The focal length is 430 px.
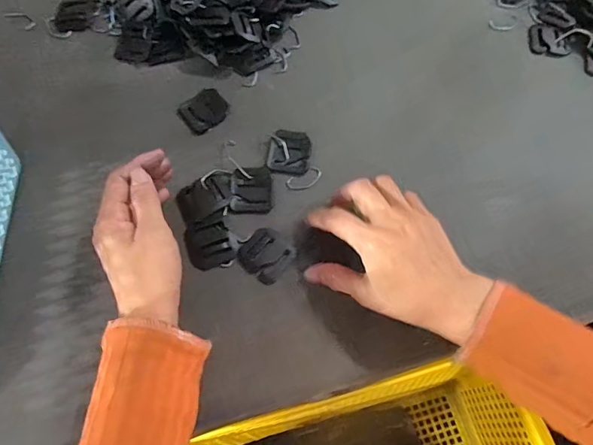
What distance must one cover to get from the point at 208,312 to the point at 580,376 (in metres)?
0.257

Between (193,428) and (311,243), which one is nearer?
(193,428)

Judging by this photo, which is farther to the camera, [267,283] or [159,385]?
[267,283]

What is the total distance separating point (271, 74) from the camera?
0.443 m

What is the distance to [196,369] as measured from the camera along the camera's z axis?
1.015 ft

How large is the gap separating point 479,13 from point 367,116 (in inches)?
7.39

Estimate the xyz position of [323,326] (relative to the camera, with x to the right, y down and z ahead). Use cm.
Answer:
(2.2, 8.4, 35.2)

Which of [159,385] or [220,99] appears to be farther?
[220,99]

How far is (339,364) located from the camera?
344 millimetres

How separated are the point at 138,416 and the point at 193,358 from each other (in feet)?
0.176

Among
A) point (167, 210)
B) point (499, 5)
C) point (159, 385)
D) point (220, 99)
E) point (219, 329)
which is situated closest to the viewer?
point (159, 385)

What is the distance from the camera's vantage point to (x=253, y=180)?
392 mm

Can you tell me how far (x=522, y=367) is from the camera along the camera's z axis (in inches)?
10.80

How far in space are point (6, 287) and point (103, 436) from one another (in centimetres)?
17.2

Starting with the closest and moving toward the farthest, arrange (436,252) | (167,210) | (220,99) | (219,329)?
(436,252), (219,329), (167,210), (220,99)

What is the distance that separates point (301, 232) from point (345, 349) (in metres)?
0.104

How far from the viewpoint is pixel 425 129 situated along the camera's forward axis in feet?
1.485

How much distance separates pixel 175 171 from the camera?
1.295 ft

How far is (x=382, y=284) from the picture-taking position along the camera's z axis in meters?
0.309

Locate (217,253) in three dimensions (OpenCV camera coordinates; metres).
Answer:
(-0.066, 0.026, 0.364)

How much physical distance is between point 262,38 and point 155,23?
11.3 cm

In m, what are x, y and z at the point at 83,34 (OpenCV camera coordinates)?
(-0.227, -0.201, 0.464)

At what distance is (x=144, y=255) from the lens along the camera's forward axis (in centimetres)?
30.3
